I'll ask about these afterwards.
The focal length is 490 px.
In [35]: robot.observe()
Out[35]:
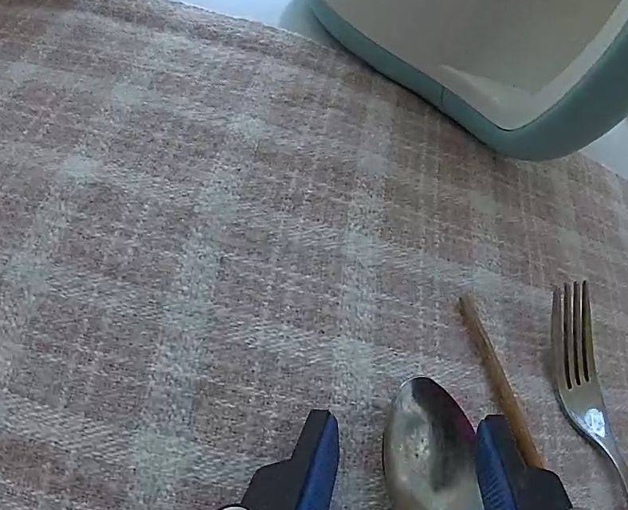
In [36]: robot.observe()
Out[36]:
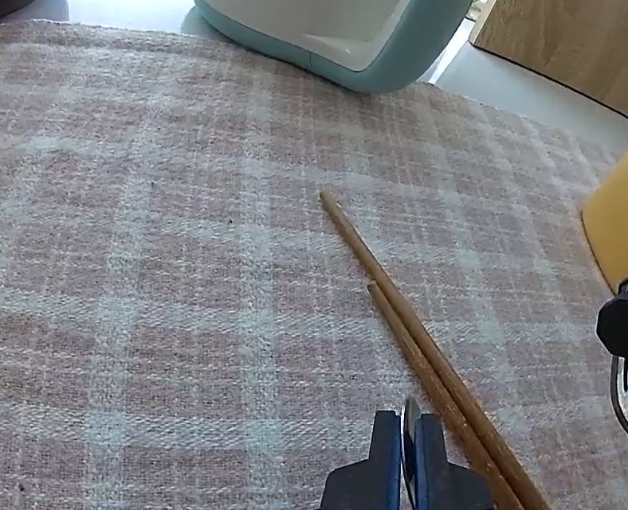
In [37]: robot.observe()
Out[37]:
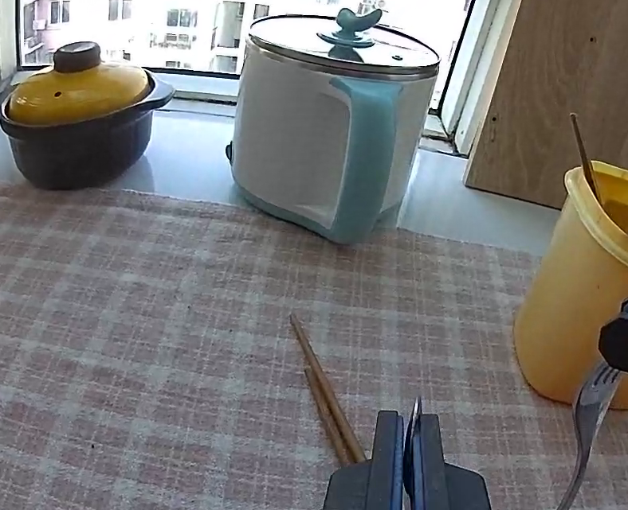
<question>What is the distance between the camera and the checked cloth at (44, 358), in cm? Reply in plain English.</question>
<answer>About 28.3 centimeters from the camera.</answer>
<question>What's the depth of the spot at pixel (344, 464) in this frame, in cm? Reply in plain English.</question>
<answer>It's roughly 25.2 centimeters from the lens.</answer>
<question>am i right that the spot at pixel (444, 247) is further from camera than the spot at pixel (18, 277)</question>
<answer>Yes</answer>
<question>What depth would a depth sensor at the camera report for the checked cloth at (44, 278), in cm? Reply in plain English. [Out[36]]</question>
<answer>Its depth is about 15.2 centimeters.</answer>
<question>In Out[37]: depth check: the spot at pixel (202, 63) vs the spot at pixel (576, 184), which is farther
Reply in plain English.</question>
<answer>The spot at pixel (202, 63) is farther.</answer>
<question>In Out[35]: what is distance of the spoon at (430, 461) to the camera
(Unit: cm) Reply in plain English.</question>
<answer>About 12.2 centimeters from the camera.</answer>
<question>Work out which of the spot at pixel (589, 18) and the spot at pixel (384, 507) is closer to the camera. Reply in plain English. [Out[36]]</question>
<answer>the spot at pixel (384, 507)</answer>
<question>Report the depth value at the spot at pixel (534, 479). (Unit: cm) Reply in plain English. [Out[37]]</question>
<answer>It's about 25.5 centimeters away.</answer>
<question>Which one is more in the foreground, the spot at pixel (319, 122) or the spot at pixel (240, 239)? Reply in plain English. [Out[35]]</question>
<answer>It looks like the spot at pixel (240, 239) is nearer.</answer>
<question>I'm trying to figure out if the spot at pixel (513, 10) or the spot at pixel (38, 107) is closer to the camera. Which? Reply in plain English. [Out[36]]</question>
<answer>Going with the spot at pixel (38, 107).</answer>
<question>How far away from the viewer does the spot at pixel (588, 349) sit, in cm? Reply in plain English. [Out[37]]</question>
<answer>About 26.5 centimeters.</answer>
